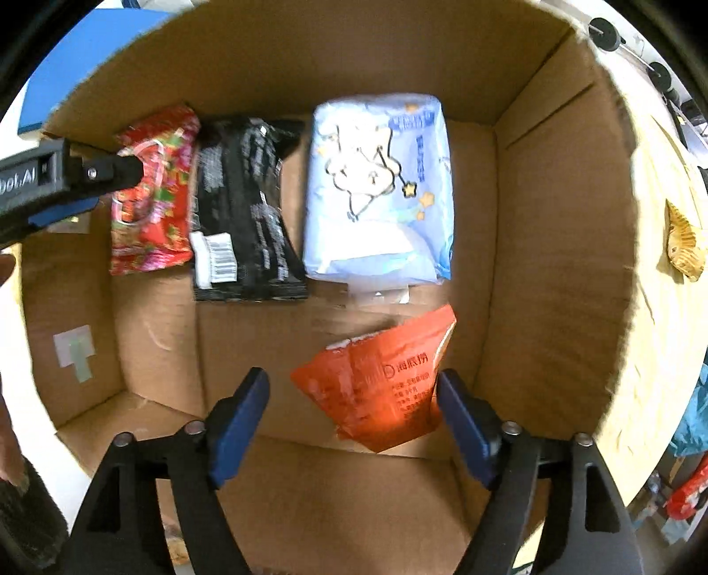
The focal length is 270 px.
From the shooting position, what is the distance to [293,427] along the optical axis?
0.185 m

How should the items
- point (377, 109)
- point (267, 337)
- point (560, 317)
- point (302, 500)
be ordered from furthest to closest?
point (267, 337) > point (302, 500) > point (377, 109) > point (560, 317)

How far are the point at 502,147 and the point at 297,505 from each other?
0.828 feet

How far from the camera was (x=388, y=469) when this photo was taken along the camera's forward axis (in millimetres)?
167

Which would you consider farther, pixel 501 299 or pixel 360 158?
pixel 501 299

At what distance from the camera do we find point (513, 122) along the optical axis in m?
0.109

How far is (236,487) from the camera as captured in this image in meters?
0.135

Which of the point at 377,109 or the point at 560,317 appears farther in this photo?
the point at 377,109

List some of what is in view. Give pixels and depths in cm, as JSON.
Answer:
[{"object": "orange pouch", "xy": [385, 389], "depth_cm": 11.4}, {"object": "light blue packet", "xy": [380, 189], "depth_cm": 12.3}, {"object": "open cardboard box", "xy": [552, 220], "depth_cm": 9.2}, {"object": "black packet", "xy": [248, 212], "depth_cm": 14.6}]

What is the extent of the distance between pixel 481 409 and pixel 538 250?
81 millimetres

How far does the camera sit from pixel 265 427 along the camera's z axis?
0.188 metres

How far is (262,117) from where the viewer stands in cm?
14.9

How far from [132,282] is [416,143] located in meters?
0.244

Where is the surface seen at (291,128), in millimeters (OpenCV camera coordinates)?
(-36, -104, 138)

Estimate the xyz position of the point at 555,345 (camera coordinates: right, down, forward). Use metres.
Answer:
(0.085, 0.018, 0.089)

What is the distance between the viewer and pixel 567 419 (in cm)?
7.2

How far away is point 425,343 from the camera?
111 millimetres
